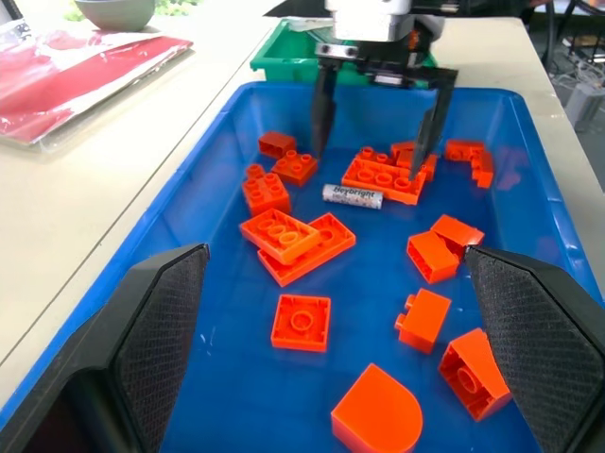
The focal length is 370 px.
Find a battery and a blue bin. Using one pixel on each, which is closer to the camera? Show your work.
Battery: pixel (337, 193), depth ~ 27.5 cm
Blue bin: pixel (252, 396), depth ~ 18.8 cm
Comparison: 18.8 < 27.5
Closer: blue bin
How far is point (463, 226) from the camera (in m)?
0.240
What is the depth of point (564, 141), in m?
0.333
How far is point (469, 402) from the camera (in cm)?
17.3
